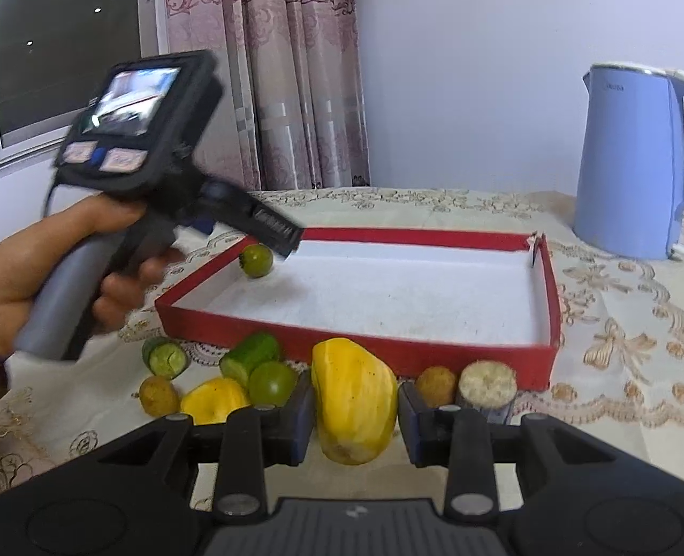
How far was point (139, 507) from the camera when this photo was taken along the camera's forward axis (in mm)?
50

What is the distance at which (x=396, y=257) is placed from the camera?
16.74 inches

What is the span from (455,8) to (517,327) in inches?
47.31

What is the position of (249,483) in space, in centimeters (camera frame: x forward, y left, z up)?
(6.2, 1.7, -3.6)

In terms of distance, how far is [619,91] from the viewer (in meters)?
0.337

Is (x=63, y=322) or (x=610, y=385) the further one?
(x=610, y=385)

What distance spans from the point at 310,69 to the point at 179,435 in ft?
4.193

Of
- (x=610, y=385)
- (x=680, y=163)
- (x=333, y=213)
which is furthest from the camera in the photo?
(x=333, y=213)

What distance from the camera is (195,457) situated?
0.083 m

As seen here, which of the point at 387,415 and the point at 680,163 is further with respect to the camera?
the point at 680,163

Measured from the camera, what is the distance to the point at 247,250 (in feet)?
1.381

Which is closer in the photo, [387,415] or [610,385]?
[387,415]

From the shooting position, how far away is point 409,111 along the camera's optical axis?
1.305 m

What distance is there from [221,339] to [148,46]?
3.734 ft

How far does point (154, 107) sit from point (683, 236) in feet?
2.115

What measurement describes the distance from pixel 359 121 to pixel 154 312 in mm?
1211

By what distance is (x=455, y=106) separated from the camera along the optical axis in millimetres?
1192

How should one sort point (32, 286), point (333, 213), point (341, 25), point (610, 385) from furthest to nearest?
point (341, 25) → point (333, 213) → point (610, 385) → point (32, 286)

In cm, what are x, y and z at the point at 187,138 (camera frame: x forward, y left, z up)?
(19.7, 8.4, 7.6)

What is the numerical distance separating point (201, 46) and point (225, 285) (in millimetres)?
836

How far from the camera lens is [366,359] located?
132 millimetres

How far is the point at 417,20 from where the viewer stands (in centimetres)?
113.5

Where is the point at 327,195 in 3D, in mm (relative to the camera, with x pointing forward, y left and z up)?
(710, 26, 148)
